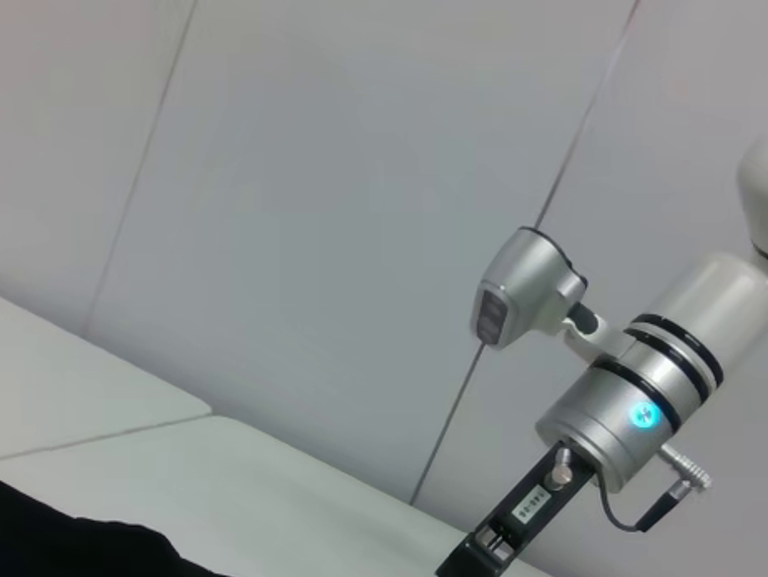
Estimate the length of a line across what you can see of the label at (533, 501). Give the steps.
Actual size: about 2.0 cm
Opposite edges: (517, 519), (544, 490)
Size in pixels = sqrt((544 - 517)^2 + (519 - 490)^2) = 40 px
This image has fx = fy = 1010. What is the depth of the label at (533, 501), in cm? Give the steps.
Distance = focal length * actual size / size in pixels = 1010 * 2.0 / 40 = 50.5 cm
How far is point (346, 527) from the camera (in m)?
0.764
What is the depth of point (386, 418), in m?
0.896
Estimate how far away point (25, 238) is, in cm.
100.8
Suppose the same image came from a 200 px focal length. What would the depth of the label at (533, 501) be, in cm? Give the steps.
Distance = focal length * actual size / size in pixels = 200 * 2.0 / 40 = 10.0 cm
